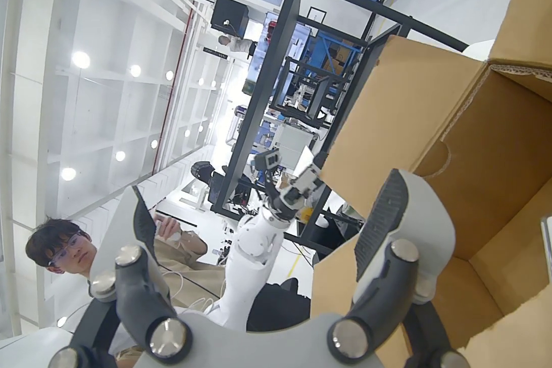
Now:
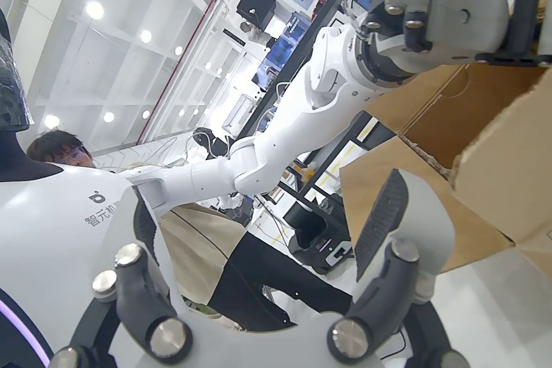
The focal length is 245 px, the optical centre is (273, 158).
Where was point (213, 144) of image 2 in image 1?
[212, 178]
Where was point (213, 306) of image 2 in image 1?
out of view
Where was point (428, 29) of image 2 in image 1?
out of view
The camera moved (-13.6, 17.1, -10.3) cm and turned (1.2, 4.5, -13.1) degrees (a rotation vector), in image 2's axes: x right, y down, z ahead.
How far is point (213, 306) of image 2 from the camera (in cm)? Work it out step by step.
Match in image 1: out of view, so can't triangulate
Depth by eye ≈ 90.6 cm
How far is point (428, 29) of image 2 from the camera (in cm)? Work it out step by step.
Match in image 1: out of view, so can't triangulate
Depth by eye ≈ 14.8 cm
